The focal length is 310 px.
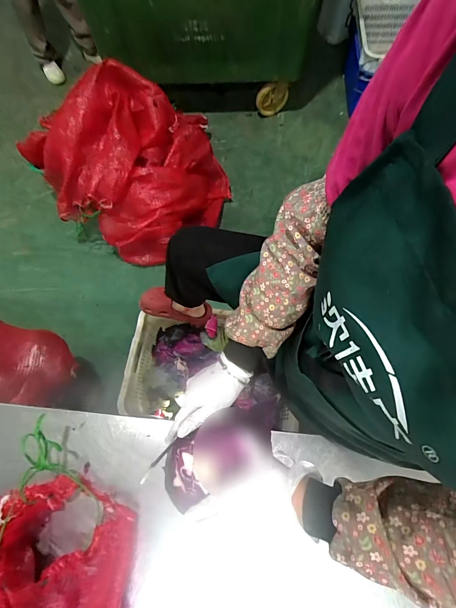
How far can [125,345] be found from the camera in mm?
1466

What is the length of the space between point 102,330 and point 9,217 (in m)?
0.966

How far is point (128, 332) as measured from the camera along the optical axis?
148.0cm

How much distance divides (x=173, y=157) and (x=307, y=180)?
29.08 inches

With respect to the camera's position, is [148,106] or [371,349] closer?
[371,349]

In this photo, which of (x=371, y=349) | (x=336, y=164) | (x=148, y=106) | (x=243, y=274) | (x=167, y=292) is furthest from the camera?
(x=148, y=106)

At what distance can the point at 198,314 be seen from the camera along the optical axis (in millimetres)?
1115

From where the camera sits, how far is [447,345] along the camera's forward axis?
0.206 m

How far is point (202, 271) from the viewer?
72.5cm

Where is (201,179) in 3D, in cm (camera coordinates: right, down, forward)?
(-13.7, -63.3, 158.8)

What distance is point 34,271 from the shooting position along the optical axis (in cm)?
161.0

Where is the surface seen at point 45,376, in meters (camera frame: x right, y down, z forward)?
(-0.605, 0.239, 1.032)

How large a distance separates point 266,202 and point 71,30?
1814 millimetres

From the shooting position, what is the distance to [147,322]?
120.4 cm

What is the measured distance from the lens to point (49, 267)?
1.630 meters

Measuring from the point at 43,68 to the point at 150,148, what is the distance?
1527 millimetres

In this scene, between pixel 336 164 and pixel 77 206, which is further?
pixel 77 206

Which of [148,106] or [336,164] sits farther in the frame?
[148,106]

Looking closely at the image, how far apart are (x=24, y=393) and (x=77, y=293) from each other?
0.642 meters

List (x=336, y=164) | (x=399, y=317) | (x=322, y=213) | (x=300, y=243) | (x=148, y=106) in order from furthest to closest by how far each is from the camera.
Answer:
(x=148, y=106) → (x=300, y=243) → (x=322, y=213) → (x=336, y=164) → (x=399, y=317)

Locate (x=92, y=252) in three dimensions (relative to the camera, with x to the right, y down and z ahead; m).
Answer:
(-0.736, -0.280, 1.686)

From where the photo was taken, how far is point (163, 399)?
1.166 m

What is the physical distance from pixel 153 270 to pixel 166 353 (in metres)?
0.481
